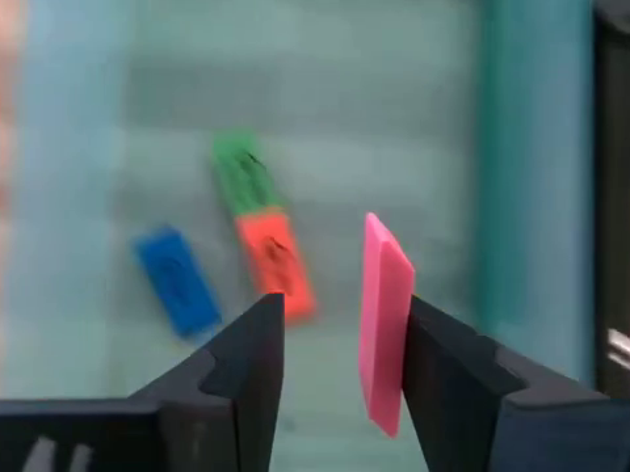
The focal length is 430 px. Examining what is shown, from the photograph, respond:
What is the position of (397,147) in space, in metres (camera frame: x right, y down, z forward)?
(0.040, -0.043, 0.209)

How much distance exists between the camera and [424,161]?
0.21 metres

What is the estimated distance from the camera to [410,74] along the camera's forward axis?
21.2 cm

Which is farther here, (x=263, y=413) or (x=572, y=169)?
(x=572, y=169)

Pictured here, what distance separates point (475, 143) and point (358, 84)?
0.214ft

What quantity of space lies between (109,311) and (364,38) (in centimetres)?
17.7

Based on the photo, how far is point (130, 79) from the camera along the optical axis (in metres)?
0.20

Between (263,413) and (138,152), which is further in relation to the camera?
(138,152)

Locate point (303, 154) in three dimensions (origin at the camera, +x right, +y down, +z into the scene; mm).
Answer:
(-5, -39, 203)

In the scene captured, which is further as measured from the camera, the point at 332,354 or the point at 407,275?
the point at 332,354

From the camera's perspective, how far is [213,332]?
19.3 centimetres

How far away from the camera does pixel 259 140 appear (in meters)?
0.20

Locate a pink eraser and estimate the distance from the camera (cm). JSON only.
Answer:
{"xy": [385, 321], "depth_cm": 9.3}

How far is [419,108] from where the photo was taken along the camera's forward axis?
0.21m

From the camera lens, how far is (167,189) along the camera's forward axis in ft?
0.64

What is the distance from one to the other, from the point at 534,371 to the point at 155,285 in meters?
0.15

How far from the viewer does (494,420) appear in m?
0.06

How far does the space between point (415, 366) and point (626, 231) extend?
0.505 ft
